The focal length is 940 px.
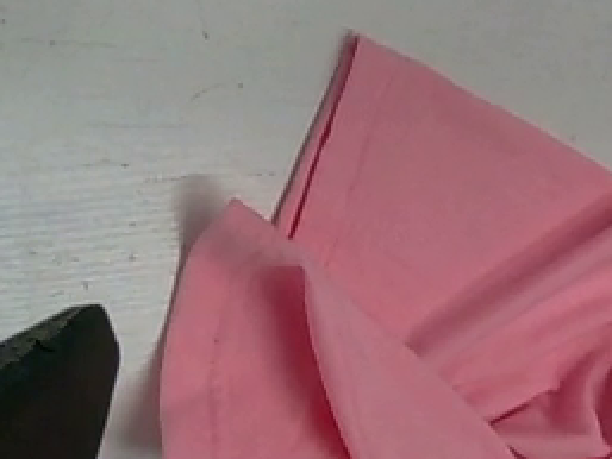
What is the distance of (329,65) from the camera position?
299mm

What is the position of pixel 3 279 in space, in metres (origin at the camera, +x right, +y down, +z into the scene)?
(-0.083, 0.014, 0.267)

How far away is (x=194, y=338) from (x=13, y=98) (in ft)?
0.291

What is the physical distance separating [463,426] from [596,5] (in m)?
0.167

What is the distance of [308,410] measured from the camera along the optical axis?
30.8 cm

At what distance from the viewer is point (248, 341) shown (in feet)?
0.974

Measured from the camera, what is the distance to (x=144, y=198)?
28.1 centimetres

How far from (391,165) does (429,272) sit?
45 mm

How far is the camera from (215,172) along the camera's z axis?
0.950 feet

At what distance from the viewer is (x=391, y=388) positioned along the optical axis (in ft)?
1.044

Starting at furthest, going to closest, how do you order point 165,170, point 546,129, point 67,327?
point 546,129 > point 165,170 > point 67,327

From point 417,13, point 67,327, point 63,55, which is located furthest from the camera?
point 417,13

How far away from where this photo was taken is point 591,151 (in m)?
0.366

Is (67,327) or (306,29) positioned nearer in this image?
(67,327)

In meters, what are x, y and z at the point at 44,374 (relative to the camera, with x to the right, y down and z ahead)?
(-0.034, 0.019, 0.128)

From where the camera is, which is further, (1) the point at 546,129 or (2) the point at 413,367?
(1) the point at 546,129

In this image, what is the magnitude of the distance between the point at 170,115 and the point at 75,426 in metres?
0.152

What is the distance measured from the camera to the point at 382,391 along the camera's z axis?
0.315 meters

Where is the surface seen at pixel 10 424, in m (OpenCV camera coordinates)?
(-0.036, 0.024, 0.118)

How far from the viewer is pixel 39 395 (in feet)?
0.414

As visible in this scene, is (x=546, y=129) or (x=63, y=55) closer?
(x=63, y=55)

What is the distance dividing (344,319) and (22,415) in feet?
0.623

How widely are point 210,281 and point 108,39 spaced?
0.078 meters
